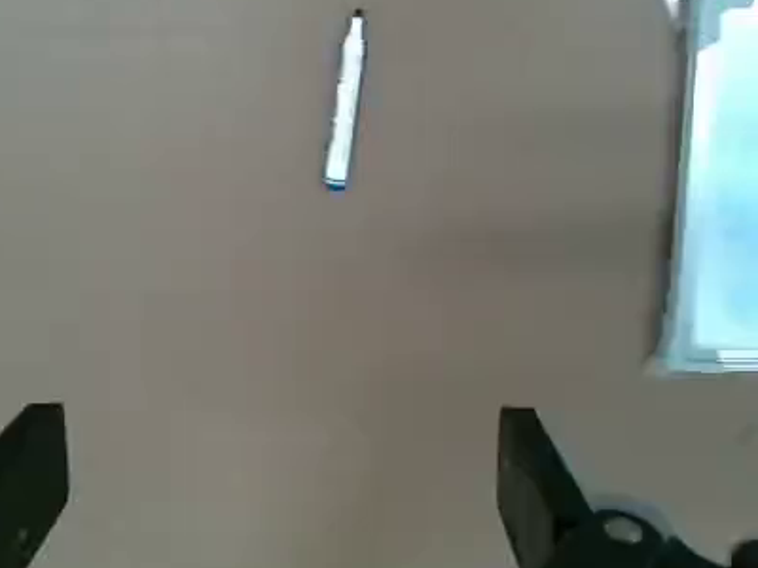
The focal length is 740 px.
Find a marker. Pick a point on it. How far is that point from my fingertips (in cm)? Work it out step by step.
Where the fingertips would meet: at (286, 417), depth: about 15.6 cm
Marker: at (342, 103), depth: about 55.7 cm
Ahead = object depth - fingertip depth = 55.7 - 15.6 = 40.1 cm
Right of the fingertips: about 2.1 cm
Down from the fingertips: about -10.8 cm
Distance = sqrt(ahead^2 + right^2 + down^2) = sqrt(40.1^2 + 2.1^2 + (-10.8)^2) = 41.6 cm
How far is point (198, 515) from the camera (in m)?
0.623
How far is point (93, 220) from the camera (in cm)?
58.6
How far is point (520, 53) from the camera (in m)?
0.552
